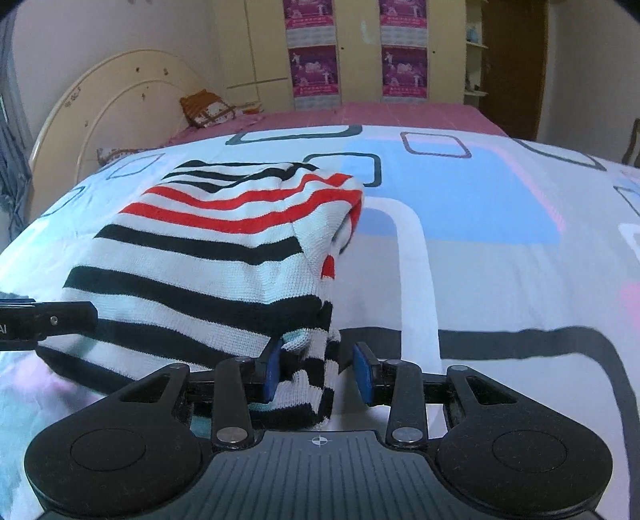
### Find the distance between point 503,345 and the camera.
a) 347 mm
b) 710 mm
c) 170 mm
c

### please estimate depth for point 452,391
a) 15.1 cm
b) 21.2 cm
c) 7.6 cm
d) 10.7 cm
c

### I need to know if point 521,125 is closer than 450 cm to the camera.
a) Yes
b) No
a

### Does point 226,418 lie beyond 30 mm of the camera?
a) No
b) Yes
b

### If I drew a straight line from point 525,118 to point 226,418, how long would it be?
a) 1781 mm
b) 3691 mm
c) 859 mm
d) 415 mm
b

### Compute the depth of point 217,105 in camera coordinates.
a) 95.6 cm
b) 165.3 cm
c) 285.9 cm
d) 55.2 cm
b

